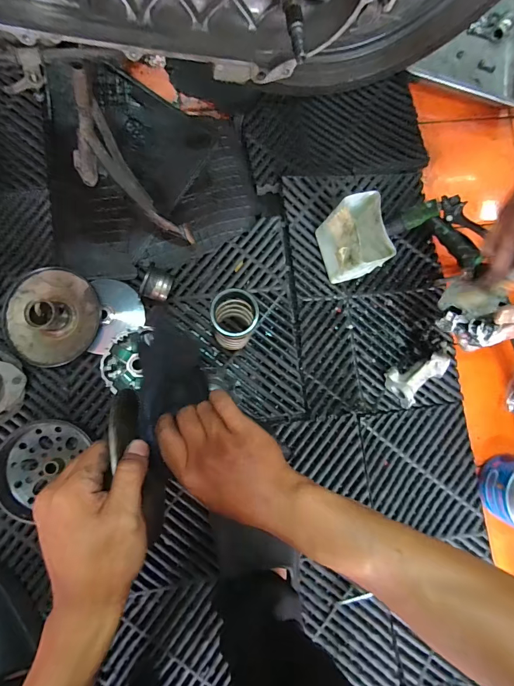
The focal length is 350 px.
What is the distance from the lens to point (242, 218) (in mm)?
568

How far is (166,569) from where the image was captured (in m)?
0.498

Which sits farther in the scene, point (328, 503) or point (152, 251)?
point (152, 251)

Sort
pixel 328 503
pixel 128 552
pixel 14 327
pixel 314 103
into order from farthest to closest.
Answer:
pixel 314 103, pixel 14 327, pixel 328 503, pixel 128 552

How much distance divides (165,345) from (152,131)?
1.156 feet

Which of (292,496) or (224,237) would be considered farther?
(224,237)

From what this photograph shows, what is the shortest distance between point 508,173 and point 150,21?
622 millimetres

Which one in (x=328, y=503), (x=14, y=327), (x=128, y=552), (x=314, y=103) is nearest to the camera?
(x=128, y=552)

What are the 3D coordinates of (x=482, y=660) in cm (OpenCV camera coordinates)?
(15.3, 21.6, 23.6)

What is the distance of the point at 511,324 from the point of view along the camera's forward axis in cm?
41.9

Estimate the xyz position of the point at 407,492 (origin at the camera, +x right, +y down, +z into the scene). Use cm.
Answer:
(23.8, 23.6, 54.9)

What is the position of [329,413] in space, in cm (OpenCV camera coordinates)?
(11.2, 10.9, 53.4)

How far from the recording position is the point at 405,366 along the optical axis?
567mm

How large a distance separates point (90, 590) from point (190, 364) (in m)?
0.348

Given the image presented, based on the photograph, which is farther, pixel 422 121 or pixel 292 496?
pixel 422 121

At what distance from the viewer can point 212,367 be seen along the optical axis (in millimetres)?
539

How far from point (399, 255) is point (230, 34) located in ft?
1.297

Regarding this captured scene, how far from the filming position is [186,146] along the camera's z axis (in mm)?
571

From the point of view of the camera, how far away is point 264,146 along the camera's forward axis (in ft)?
1.945

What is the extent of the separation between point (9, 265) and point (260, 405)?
440 millimetres

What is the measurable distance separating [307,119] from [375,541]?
0.634 meters

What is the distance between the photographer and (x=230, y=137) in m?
0.582

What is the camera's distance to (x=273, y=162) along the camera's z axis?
23.24 inches
